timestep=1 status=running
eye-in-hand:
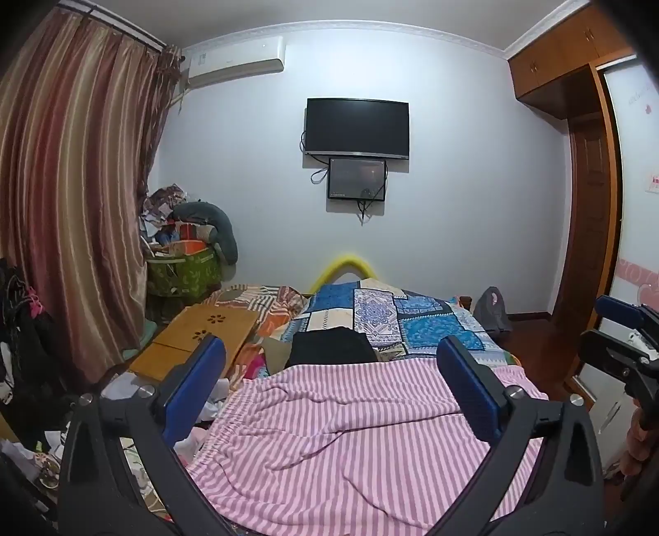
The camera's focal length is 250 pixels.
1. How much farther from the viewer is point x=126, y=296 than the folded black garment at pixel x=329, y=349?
60 cm
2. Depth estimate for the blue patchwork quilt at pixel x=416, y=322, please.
89 cm
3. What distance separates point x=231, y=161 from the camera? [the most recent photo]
177 cm
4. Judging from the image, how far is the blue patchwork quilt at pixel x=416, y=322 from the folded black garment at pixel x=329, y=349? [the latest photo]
38 cm
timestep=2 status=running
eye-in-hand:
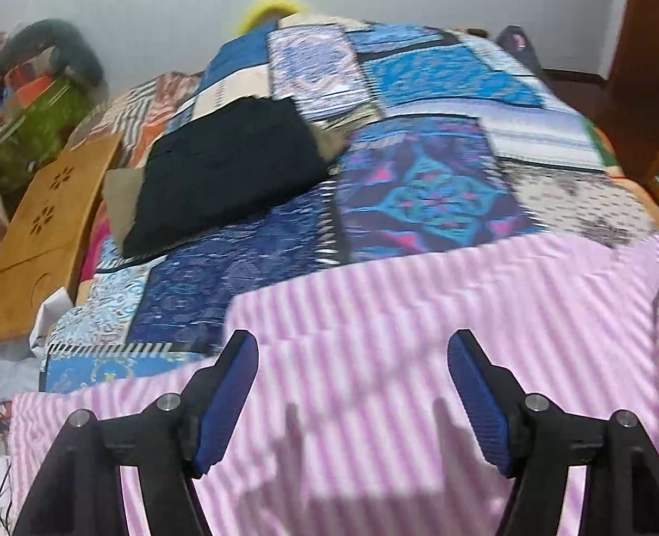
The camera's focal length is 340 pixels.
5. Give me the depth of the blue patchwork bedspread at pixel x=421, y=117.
36 cm
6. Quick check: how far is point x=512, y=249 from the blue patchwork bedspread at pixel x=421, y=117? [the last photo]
22 cm
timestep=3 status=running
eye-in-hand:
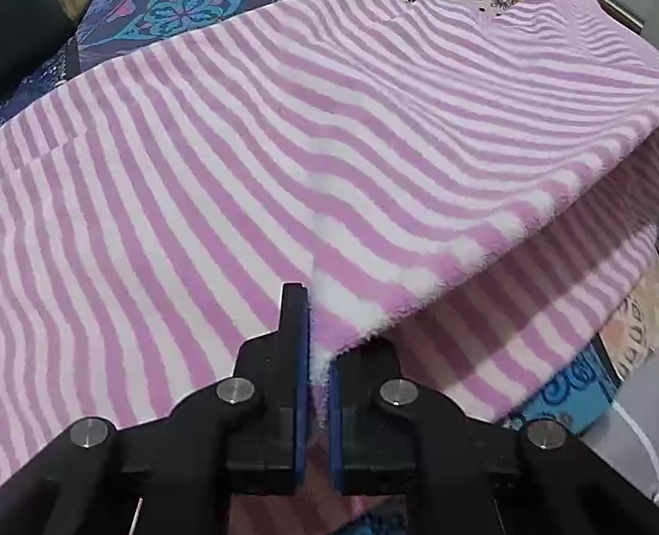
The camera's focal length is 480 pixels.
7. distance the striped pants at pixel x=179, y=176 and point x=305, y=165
6 cm
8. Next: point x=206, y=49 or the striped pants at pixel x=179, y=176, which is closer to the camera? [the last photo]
the striped pants at pixel x=179, y=176
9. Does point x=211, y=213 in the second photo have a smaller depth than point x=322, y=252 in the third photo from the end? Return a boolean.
true
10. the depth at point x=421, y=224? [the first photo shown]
180 cm
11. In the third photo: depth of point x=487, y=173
17 cm
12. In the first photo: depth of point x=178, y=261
147 cm
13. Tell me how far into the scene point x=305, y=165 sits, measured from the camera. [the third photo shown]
19 cm
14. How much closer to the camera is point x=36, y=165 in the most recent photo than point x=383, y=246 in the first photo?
166 cm
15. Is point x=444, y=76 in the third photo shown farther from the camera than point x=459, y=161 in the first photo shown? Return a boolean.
false
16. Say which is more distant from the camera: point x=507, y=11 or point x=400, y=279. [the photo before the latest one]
point x=507, y=11
